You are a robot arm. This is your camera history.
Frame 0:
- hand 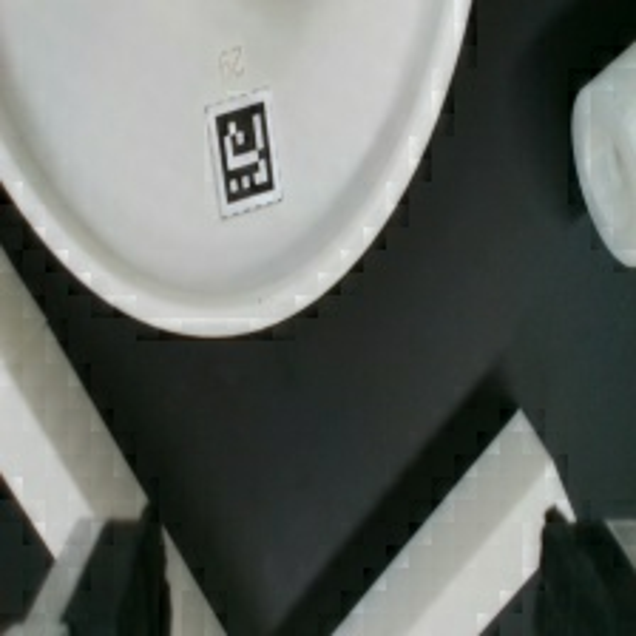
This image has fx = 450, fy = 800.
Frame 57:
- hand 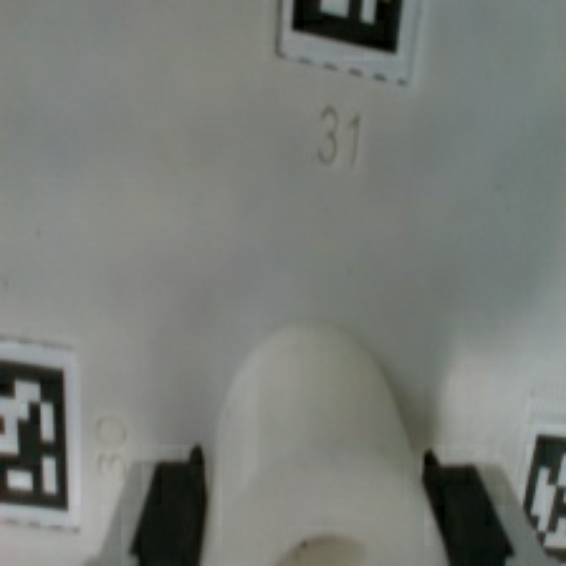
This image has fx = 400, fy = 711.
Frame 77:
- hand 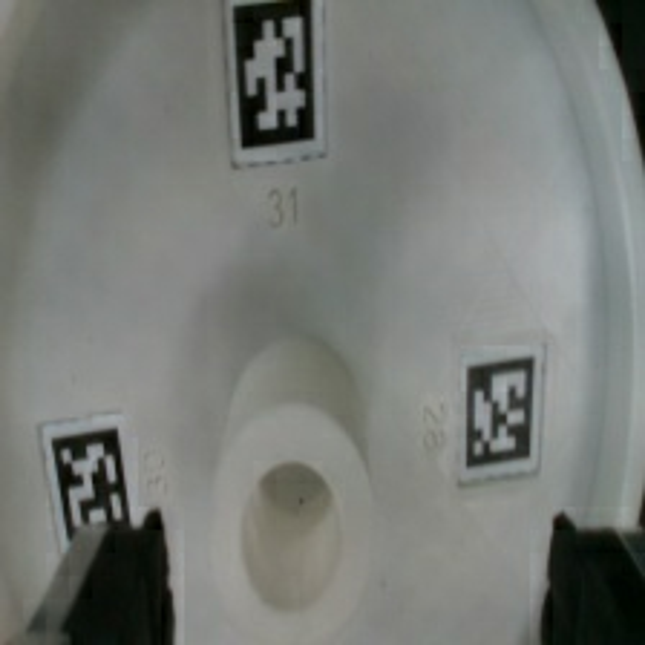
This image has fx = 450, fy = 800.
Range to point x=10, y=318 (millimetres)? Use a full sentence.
The estimated depth of point x=10, y=318 from the camera is 126 millimetres.
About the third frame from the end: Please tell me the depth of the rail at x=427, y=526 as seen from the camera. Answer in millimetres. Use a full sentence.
The depth of the rail at x=427, y=526 is 202 millimetres.
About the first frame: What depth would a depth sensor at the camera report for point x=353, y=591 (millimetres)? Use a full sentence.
In camera coordinates, point x=353, y=591 has a depth of 219 millimetres.
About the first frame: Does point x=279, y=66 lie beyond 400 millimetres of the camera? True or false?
False
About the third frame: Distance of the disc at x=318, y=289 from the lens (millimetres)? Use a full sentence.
The estimated depth of the disc at x=318, y=289 from the camera is 130 millimetres.
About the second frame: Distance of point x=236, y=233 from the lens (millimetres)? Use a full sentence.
Point x=236, y=233 sits 78 millimetres from the camera.
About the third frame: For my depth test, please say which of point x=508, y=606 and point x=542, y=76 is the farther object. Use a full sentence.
Between point x=508, y=606 and point x=542, y=76, the more distant from the lens is point x=508, y=606.
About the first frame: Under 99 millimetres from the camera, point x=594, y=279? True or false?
False
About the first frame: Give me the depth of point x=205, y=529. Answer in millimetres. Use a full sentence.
Point x=205, y=529 lies at roughly 211 millimetres from the camera.
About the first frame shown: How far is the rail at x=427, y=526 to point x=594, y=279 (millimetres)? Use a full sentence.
Between the rail at x=427, y=526 and point x=594, y=279, the distance is 96 millimetres.
